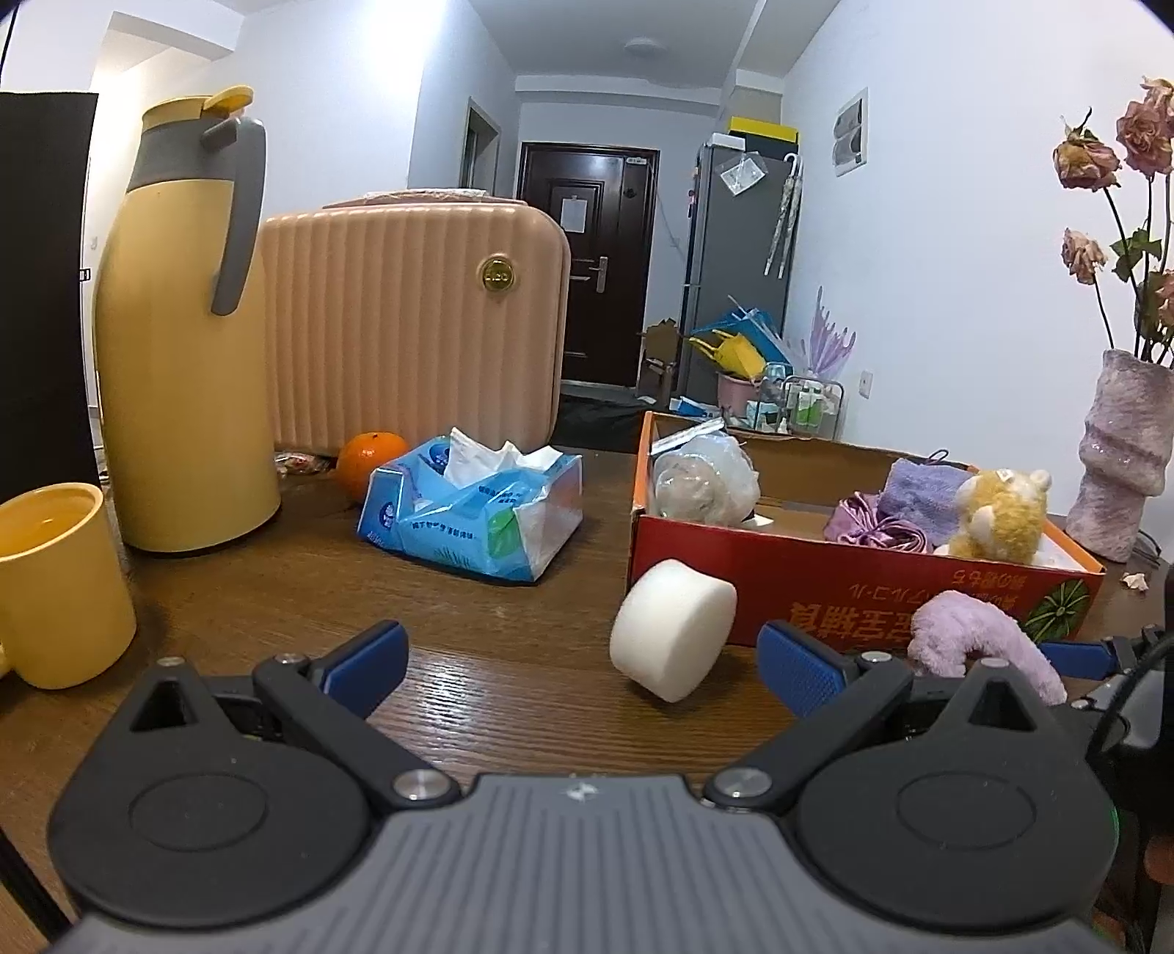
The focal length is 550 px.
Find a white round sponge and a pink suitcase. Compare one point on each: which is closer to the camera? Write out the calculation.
White round sponge: pixel (672, 628), depth ≈ 21.4 cm
Pink suitcase: pixel (412, 323), depth ≈ 41.6 cm
Comparison: 21.4 < 41.6
Answer: white round sponge
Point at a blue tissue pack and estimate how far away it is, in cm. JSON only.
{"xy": [478, 514], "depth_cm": 32.7}
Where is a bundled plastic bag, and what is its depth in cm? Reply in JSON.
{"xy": [705, 478], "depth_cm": 30.8}
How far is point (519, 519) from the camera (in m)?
0.319
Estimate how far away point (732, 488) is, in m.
0.305
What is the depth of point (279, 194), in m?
2.279
